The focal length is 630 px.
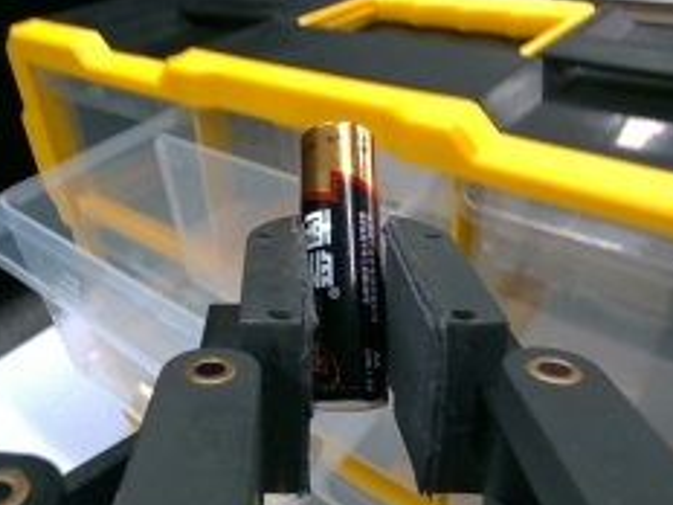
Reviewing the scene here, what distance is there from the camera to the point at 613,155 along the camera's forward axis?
0.172 m

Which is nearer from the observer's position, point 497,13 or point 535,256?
point 535,256

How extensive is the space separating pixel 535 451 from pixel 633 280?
5.22 inches

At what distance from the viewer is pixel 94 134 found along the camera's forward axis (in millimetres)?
330

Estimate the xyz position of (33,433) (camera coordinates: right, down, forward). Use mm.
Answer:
(-241, 144, 487)

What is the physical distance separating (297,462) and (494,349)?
2.9 cm

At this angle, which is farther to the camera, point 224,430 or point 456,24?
point 456,24

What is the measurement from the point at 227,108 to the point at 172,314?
0.115 meters

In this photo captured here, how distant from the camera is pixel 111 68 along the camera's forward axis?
0.271 meters

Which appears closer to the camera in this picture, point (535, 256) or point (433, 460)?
point (433, 460)

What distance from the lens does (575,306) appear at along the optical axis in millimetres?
197

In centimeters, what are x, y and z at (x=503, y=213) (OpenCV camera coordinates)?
(4.7, -1.1, 18.3)

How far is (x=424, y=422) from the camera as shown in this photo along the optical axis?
82 millimetres

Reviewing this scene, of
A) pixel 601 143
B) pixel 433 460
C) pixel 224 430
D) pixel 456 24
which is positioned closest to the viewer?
pixel 224 430

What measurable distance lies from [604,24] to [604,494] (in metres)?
0.246

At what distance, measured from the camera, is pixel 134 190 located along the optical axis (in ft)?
0.795

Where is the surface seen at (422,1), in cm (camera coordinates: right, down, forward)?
(4.1, -12.2, 30.6)

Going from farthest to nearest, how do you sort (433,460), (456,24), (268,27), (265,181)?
(456,24) > (268,27) > (265,181) > (433,460)

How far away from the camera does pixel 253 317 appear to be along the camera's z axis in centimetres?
7.6

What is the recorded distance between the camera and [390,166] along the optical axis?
204 mm

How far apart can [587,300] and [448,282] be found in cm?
12.4

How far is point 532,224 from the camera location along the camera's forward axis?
0.178 m

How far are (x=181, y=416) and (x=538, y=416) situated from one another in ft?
0.116
